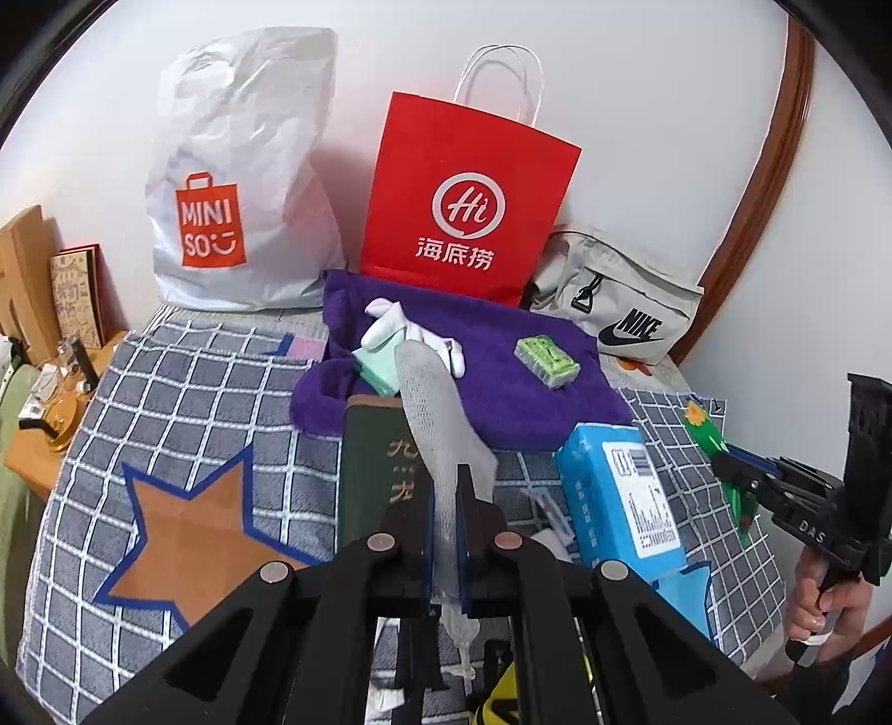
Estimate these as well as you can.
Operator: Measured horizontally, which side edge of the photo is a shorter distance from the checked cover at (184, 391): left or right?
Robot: Left
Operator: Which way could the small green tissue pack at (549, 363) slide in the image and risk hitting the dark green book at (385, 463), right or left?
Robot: Left
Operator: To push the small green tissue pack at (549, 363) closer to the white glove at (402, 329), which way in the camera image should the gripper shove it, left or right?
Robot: Left
